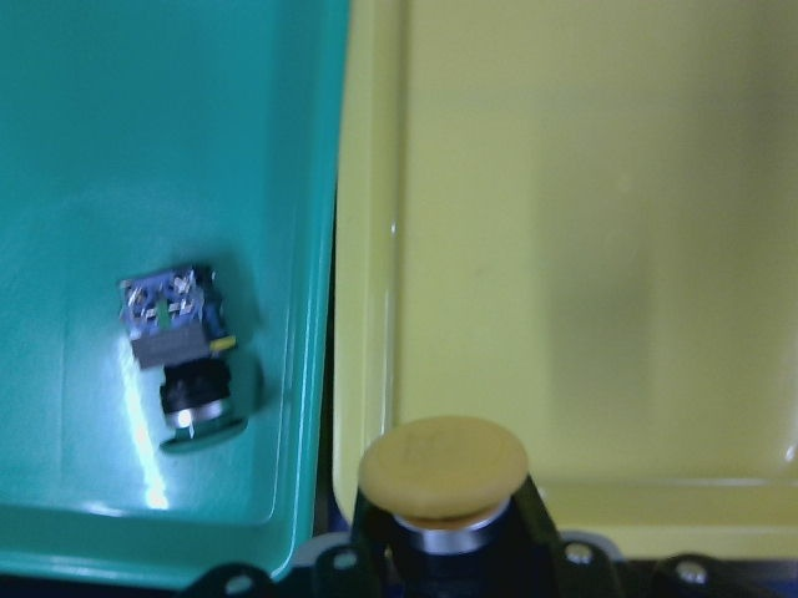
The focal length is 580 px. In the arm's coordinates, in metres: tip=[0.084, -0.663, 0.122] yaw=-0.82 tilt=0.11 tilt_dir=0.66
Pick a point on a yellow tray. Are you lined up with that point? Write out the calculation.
Yellow tray: at (561, 249)
Spot straight below the gripper: (444, 507)
Gap right in the image ~ 0.065 m
Gap up in the image ~ 0.079 m
Image right, in the arm's axes = (cos(yaw), sin(yaw)) = (cos(-0.82), sin(-0.82)) = (0.682, -0.731)
Image up, in the arm's axes = (-sin(yaw), cos(yaw)) = (0.731, 0.682)
Move = gap right * image right + gap up * image up = 0.065 * (0.682, -0.731) + 0.079 * (0.731, 0.682) = (0.102, 0.006) m
Goal = tip + move = (0.084, -0.663) + (0.102, 0.006) = (0.186, -0.657) m
Distance to move = sqrt(0.102**2 + 0.006**2) = 0.102 m
Lined up (within 0.02 m)? 0.102 >= 0.02, so no
